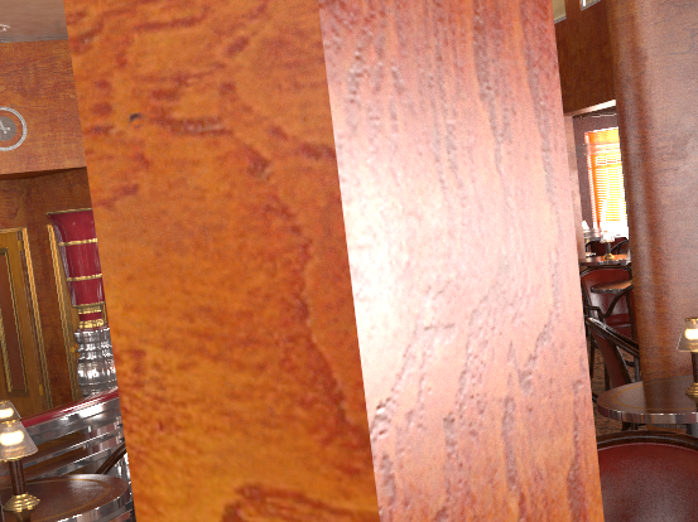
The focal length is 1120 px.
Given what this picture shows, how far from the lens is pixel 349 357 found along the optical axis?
79 cm

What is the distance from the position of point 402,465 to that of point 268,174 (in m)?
0.23

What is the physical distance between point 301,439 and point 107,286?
229mm

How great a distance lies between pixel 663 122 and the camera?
166 inches

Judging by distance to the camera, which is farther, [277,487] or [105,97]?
[105,97]

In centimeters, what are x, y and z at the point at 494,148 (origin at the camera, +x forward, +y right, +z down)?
(94, 12, -9)

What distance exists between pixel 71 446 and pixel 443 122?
3.37 m

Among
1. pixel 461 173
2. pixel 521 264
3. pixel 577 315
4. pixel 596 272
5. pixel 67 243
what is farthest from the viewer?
pixel 596 272

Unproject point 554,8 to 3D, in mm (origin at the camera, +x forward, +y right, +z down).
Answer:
(9829, 1815, -2233)

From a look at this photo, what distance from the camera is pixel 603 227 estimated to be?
10546mm

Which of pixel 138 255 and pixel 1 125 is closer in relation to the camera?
pixel 138 255

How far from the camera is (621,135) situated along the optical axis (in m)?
4.38

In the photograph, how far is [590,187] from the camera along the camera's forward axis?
1051 cm

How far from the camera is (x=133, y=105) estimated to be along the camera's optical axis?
90 centimetres

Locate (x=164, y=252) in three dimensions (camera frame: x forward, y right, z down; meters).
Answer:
(0.90, -0.14, -0.01)

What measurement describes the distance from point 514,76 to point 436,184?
0.16 meters

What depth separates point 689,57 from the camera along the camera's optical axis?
4.16 meters

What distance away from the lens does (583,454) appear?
3.38ft

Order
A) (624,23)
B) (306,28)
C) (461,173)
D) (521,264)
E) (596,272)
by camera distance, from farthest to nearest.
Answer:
(596,272) → (624,23) → (521,264) → (461,173) → (306,28)

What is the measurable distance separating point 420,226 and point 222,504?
0.89 ft

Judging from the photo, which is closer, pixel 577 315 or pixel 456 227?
pixel 456 227

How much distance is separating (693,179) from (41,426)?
2525 mm

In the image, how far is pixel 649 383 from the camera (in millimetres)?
3880
